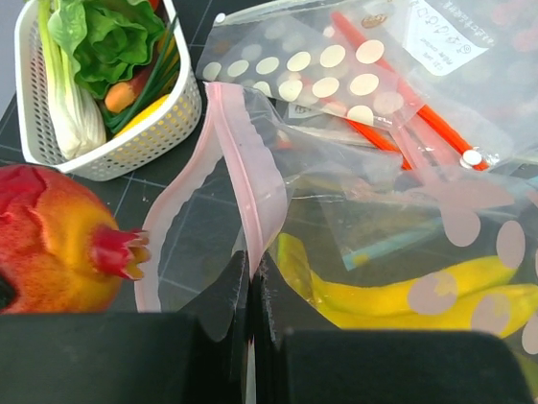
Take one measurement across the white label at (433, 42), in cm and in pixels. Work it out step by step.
Real size: about 5.4 cm
Edge pixels: (419, 61), (449, 22)
Size in pixels = sqrt((449 - 419)^2 + (61 - 22)^2) = 49 px
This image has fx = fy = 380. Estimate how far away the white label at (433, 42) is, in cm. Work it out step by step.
Depth = focal length * real size / size in pixels = 380 * 5.4 / 49 = 41.9 cm
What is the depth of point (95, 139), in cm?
43.5
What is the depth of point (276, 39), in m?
0.481
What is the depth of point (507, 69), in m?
0.368
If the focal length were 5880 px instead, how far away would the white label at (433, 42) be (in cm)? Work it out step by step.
Depth = focal length * real size / size in pixels = 5880 * 5.4 / 49 = 648.0 cm
